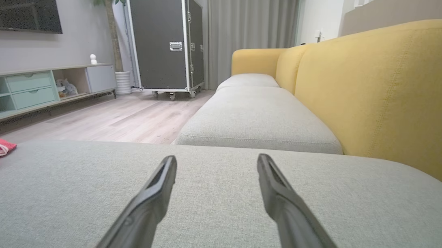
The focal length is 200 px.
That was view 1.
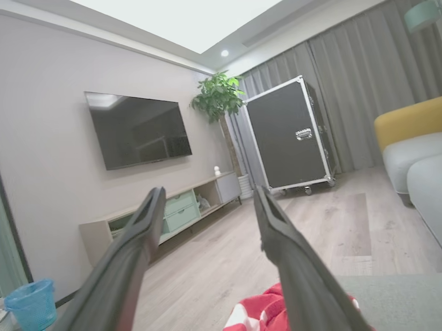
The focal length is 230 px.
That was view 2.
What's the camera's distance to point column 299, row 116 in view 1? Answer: Point column 299, row 116 in view 1 sits about 80.3 cm away.
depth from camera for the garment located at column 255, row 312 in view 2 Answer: The camera is 31.9 cm from the garment located at column 255, row 312 in view 2.
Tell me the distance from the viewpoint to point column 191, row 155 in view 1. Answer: 42.2 cm from the camera.
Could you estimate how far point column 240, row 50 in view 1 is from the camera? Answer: 287.4 cm or so.
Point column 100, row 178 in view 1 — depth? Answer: Somewhere near 32.9 cm.
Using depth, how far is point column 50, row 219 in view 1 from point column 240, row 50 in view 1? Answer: Approximately 290.7 cm.
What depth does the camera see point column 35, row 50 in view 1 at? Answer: Roughly 214.9 cm from the viewpoint.
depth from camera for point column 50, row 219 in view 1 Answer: Somewhere near 24.1 cm.
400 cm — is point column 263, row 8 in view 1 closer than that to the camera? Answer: Yes.
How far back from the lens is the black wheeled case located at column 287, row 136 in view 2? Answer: I'd estimate 265.8 cm.
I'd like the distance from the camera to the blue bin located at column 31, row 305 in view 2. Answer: 116.7 cm.
